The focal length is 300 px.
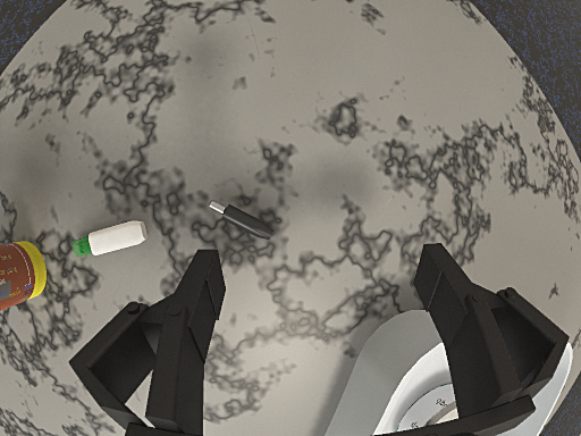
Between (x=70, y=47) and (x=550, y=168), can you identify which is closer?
(x=70, y=47)

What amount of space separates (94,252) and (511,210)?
1.113ft

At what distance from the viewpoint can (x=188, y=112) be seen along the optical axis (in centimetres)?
18.1

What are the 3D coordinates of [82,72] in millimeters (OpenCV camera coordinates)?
(-158, -111, 167)

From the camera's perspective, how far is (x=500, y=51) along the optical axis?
0.737 feet

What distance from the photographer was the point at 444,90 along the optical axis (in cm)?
21.1

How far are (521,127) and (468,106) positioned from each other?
0.261 feet

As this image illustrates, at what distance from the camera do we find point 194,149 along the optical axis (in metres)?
0.182

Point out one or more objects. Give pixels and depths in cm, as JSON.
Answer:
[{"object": "can", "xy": [430, 409], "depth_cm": 18.4}, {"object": "bin", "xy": [398, 363], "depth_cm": 15.6}, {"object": "plug", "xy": [243, 220], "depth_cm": 17.7}]

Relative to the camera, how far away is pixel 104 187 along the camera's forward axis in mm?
173

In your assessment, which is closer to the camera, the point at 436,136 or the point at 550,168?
the point at 436,136

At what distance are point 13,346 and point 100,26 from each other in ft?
0.911

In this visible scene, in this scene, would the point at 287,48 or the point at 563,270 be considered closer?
the point at 287,48

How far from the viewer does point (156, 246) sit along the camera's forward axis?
17.9cm

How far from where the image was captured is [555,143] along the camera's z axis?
0.238m

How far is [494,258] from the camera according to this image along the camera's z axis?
0.722 ft

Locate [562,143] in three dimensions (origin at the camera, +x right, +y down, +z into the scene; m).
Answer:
(0.325, -0.089, 0.241)

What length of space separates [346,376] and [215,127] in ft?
0.662
